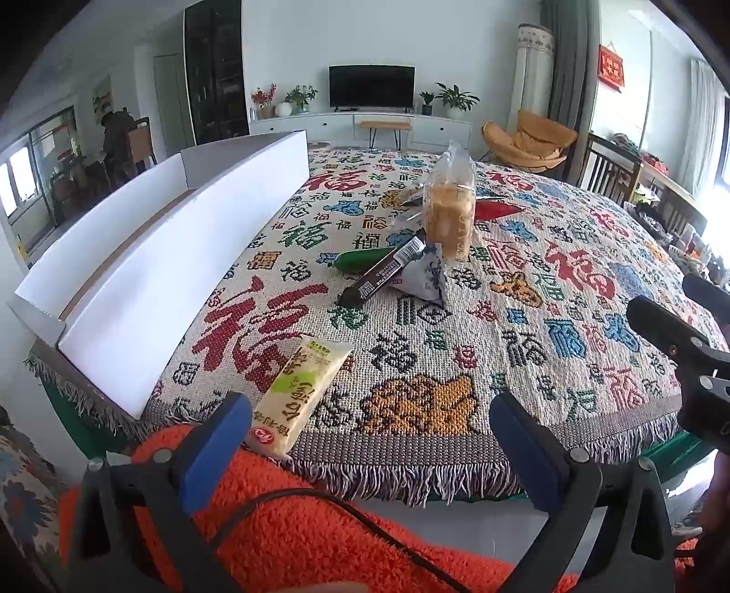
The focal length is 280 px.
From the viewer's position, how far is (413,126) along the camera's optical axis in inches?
92.10

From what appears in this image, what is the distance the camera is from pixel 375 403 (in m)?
0.189

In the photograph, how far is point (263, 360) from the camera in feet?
0.693

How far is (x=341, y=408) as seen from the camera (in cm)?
18.5

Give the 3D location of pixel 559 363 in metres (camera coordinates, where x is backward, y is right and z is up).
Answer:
(-0.206, 0.170, -0.045)

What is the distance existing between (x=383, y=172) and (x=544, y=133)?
2.307 meters

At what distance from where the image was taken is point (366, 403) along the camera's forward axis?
7.41 inches

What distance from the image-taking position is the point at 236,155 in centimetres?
44.2

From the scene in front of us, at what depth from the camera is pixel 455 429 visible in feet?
0.570

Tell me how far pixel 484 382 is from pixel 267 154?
0.368 meters

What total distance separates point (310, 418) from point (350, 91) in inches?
123.49

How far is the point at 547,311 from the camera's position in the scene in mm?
250

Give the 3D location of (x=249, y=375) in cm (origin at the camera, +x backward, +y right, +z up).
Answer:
(-20.1, -9.3, -4.8)

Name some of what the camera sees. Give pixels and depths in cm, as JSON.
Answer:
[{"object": "long white box", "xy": [183, 274], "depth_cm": 21.3}, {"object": "patterned tablecloth", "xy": [525, 319], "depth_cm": 24.4}, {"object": "cream snack packet", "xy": [299, 395], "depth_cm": 17.5}, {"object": "dark bar wrapper", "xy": [388, 270], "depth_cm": 24.6}]

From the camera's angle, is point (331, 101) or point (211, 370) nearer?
point (211, 370)

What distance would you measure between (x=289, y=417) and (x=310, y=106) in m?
3.235

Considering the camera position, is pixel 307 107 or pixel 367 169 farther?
pixel 307 107
